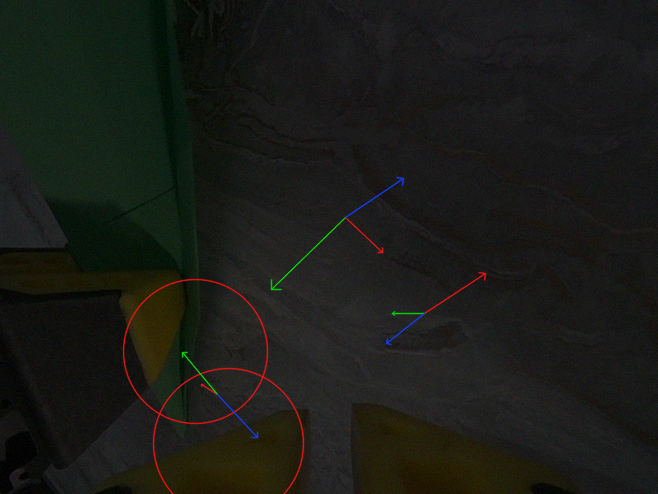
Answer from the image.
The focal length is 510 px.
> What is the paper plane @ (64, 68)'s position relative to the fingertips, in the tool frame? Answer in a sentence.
Getting the fingertips onto the paper plane @ (64, 68) requires moving 7.4 cm to the left, 5.4 cm up and 8.0 cm forward.
